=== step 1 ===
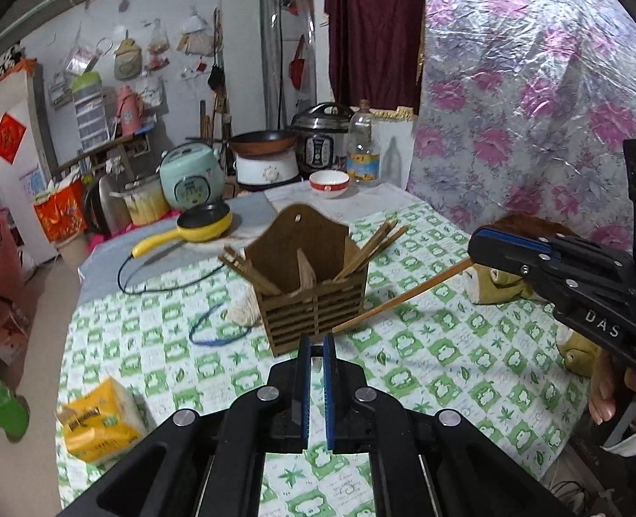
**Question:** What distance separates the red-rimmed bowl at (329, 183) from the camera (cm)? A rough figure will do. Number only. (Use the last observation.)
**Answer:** 78

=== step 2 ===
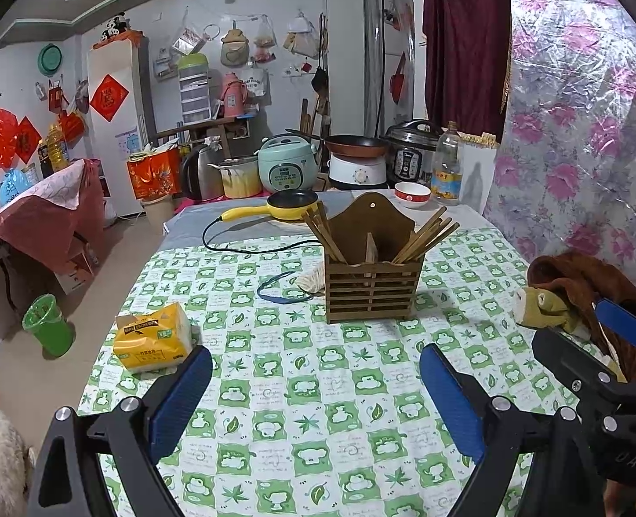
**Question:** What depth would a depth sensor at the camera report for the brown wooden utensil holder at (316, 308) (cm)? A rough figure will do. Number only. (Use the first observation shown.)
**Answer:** 34

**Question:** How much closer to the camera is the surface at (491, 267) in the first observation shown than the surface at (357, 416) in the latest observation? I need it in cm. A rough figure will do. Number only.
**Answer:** 16

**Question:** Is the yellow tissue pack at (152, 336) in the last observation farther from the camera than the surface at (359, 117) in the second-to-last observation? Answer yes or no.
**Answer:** no

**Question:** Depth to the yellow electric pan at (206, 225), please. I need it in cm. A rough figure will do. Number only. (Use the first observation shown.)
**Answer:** 62

